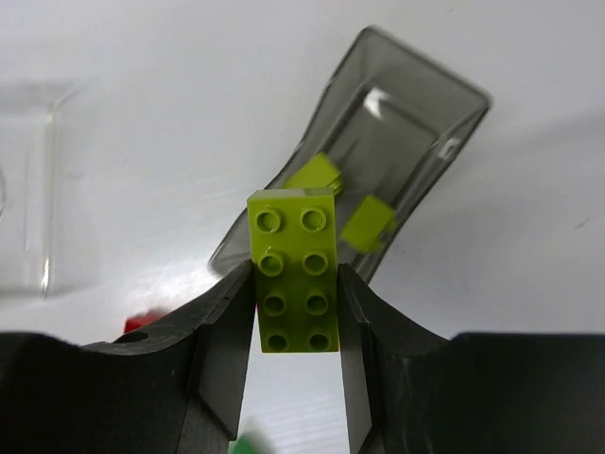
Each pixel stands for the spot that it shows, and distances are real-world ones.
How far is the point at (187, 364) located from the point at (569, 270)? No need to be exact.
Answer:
Around 26 cm.
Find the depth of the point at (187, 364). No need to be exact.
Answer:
Around 7 cm.
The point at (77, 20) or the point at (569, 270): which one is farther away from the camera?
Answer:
The point at (77, 20).
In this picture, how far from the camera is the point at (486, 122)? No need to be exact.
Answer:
Around 25 cm.
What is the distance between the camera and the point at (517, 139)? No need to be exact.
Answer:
Around 25 cm.
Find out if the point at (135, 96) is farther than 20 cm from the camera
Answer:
Yes.
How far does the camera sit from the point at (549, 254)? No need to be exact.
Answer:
Around 25 cm.
